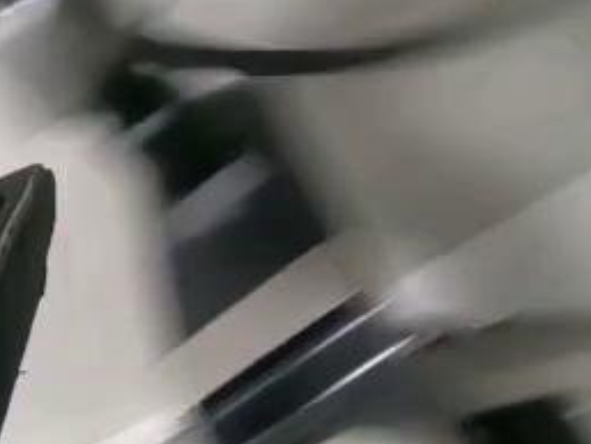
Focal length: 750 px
**The spot at pixel 435,19 vs the spot at pixel 557,129, which is nearer the lens?**
spot at pixel 435,19

**Is the gap between the camera and the spot at pixel 511,304 smaller than 0.6 m? Reply YES or NO.**
NO

**Compare the depth of the spot at pixel 343,364 and the spot at pixel 47,148. Which is farther?**
spot at pixel 47,148

**what's the real distance the spot at pixel 511,304 to the spot at pixel 47,148
(Unit: meters) Digits only.**
0.576

**Compare the depth of the spot at pixel 417,77 and the spot at pixel 387,224. Which is farther?**
spot at pixel 387,224

**Determine the distance from the spot at pixel 557,129 to the spot at pixel 435,19. (Unit: meters) Digits only.**
0.253

